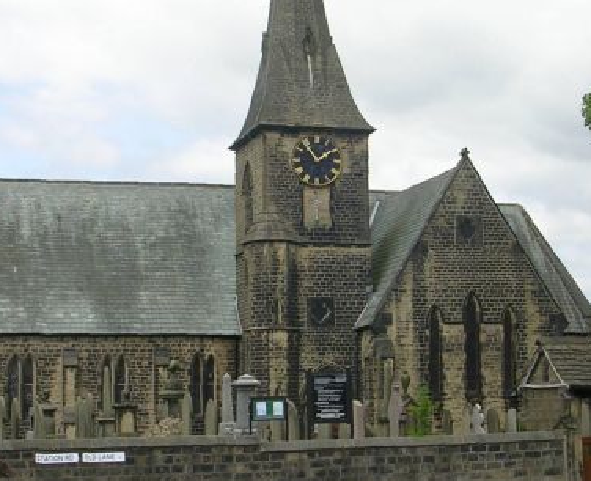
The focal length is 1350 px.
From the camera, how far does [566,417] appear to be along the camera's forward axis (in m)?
27.2

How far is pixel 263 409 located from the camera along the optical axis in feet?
91.3

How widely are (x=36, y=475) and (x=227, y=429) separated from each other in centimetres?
435

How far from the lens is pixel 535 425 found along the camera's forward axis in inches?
1109

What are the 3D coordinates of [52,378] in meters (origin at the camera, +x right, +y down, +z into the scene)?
(-7.17, 4.06, 40.03)

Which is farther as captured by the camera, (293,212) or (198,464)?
(293,212)

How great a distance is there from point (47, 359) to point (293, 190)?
8873mm

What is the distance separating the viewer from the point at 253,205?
138 feet

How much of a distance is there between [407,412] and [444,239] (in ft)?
25.2

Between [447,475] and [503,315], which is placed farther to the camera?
[503,315]

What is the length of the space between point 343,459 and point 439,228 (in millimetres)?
15282

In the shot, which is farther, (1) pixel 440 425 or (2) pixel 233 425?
(1) pixel 440 425

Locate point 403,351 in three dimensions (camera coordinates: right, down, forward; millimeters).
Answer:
(3137, 3228, 39256)

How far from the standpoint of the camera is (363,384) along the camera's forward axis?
131 ft

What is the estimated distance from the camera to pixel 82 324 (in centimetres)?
4063

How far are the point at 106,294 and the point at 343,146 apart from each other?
860cm

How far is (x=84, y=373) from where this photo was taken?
133 ft

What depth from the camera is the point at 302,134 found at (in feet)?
135

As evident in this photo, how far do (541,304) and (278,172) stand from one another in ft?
29.2

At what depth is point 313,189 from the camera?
41.2 m

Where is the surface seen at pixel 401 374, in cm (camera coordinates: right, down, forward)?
(303, 383, 3842)
